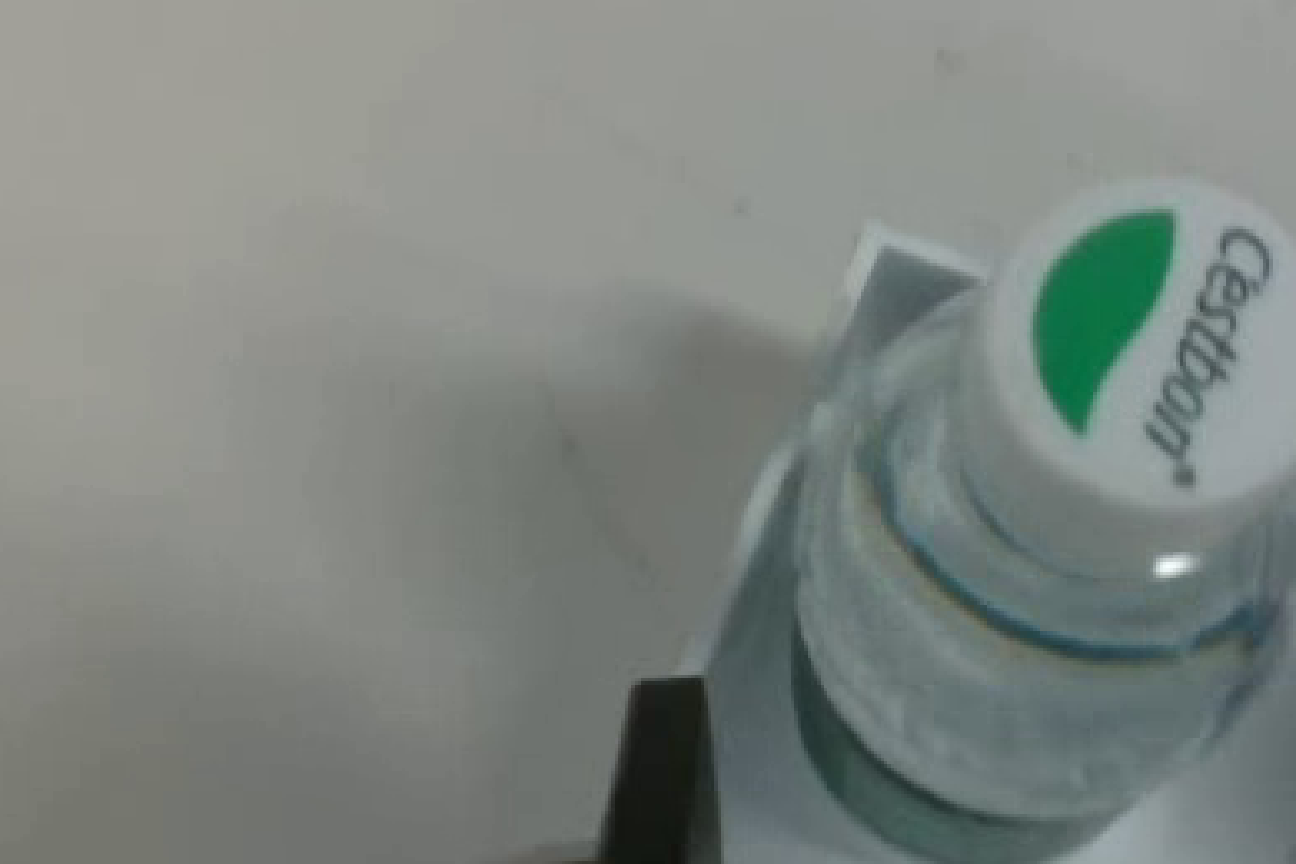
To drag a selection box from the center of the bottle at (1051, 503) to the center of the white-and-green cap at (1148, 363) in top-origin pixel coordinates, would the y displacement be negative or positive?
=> negative
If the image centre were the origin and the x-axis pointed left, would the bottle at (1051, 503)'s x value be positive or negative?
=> negative
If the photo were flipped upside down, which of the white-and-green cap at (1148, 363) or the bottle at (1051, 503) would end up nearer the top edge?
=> the bottle
